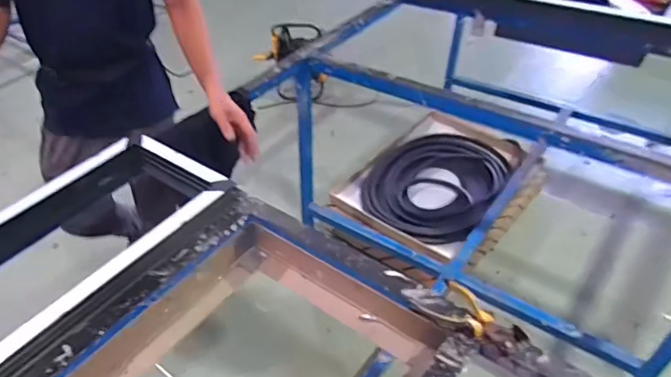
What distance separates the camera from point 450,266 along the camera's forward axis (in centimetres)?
172.0

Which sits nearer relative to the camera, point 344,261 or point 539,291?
point 344,261

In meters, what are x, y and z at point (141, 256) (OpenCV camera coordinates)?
(-0.359, 0.125, 0.869)

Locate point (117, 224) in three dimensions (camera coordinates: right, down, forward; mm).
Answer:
(-741, 121, 1589)

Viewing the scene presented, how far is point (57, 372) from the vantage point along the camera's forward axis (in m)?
0.728

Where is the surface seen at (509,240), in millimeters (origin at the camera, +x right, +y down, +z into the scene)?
(720, 224, 2209)

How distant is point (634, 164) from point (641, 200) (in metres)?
1.161

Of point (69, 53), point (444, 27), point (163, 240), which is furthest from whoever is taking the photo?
point (444, 27)

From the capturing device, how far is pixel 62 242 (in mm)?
2014

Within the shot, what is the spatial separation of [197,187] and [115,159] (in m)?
0.232

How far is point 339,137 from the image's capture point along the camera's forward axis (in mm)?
2666

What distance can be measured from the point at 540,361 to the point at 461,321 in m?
0.118

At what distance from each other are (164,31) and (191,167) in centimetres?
56.2

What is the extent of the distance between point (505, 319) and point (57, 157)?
4.689 ft

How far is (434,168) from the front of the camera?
7.405ft

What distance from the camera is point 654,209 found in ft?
7.183

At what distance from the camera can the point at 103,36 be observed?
116.5 cm

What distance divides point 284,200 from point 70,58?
145.3 centimetres

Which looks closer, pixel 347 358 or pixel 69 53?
pixel 69 53

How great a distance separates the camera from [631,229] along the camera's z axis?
2058 millimetres

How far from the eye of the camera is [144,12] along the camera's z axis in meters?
1.195

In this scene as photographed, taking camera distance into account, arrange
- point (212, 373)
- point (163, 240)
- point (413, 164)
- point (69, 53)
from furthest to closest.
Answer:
1. point (413, 164)
2. point (212, 373)
3. point (69, 53)
4. point (163, 240)

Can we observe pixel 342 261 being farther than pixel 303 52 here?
No
